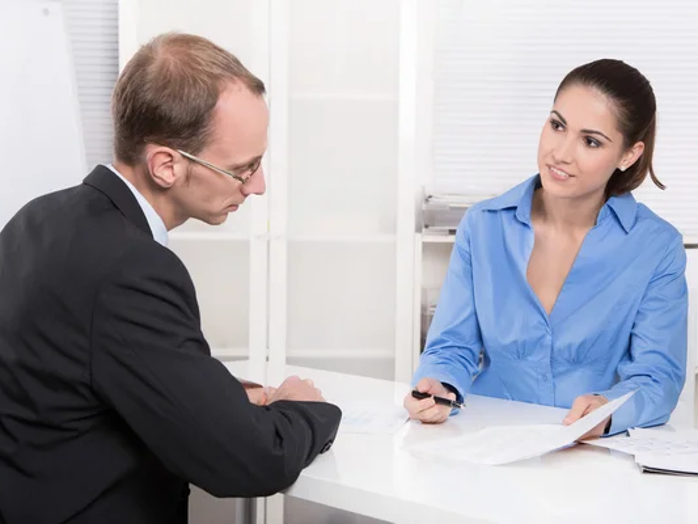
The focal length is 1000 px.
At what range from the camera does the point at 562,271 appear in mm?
2277

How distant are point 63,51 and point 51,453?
1.70 metres

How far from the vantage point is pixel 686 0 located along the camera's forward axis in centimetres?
360

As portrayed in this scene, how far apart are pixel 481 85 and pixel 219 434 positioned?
8.49 feet

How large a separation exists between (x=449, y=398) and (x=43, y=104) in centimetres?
154

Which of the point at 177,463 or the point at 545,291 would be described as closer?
the point at 177,463

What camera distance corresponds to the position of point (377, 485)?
1408 mm

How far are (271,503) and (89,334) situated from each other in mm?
1755

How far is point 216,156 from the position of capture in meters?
1.54

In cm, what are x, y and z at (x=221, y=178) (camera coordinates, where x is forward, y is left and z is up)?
(156, 20, 13)

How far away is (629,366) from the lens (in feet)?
6.71

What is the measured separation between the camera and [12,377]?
4.55 feet

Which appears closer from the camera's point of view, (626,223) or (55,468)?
(55,468)

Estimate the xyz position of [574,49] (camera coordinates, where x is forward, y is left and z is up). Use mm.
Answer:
(3631, -823, 778)

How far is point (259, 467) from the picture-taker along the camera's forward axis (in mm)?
1361

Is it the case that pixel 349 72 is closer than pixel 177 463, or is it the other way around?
pixel 177 463

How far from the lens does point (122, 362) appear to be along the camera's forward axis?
1319 millimetres

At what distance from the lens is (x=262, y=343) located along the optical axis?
345 centimetres

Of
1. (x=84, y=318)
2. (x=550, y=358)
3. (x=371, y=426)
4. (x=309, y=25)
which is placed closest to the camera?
(x=84, y=318)

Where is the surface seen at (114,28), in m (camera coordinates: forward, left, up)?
(3.66, 0.86, 0.86)

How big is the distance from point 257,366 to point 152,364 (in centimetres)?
101

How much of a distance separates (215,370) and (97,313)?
0.17 m

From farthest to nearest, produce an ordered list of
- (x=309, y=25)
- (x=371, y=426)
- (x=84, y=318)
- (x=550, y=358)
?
(x=309, y=25) → (x=550, y=358) → (x=371, y=426) → (x=84, y=318)
